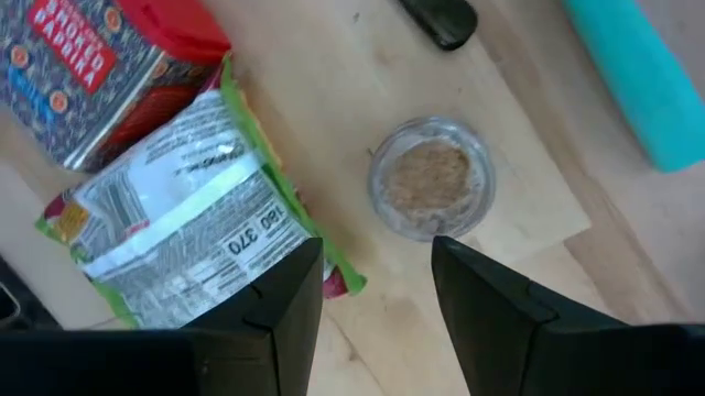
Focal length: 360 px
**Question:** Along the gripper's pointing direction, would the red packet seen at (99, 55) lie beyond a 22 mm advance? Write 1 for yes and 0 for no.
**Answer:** 1

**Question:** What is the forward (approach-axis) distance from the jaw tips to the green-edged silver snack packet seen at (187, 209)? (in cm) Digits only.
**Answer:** 3.6

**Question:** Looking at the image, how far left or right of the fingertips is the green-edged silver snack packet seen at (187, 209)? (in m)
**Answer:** left: 0.076

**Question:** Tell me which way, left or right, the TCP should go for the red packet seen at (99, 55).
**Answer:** left

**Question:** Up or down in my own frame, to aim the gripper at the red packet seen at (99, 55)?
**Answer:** up

